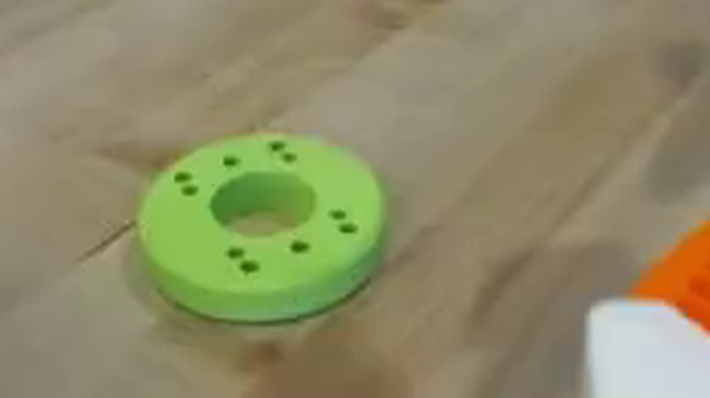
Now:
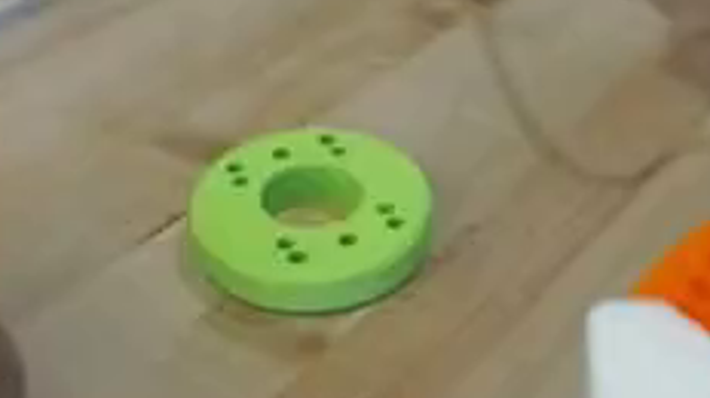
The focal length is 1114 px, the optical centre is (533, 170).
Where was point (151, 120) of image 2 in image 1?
[97, 130]
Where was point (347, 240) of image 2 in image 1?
[300, 247]
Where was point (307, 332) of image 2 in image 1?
[261, 341]
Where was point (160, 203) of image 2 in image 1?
[108, 214]
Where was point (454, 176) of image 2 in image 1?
[408, 179]
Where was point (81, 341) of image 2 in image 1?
[28, 358]
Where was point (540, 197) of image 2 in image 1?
[495, 198]
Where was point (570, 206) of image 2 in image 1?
[526, 207]
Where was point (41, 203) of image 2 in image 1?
out of view
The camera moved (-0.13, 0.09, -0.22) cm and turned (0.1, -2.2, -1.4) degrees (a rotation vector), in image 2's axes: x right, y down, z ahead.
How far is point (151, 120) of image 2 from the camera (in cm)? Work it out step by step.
In image 1: (97, 130)
Lens distortion: small
Without the rotation = (97, 130) rotated by (-0.1, 2.2, 1.4) degrees = (147, 123)
Shift in x = 147 - 151 = -4 px, too small to triangulate
Depth ≈ 47.5 cm
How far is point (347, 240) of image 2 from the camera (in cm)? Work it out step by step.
In image 1: (300, 247)
Lens distortion: small
Without the rotation = (300, 247) rotated by (-0.1, 2.2, 1.4) degrees = (342, 243)
Shift in x = 342 - 347 = -5 px, too small to triangulate
Depth ≈ 40.0 cm
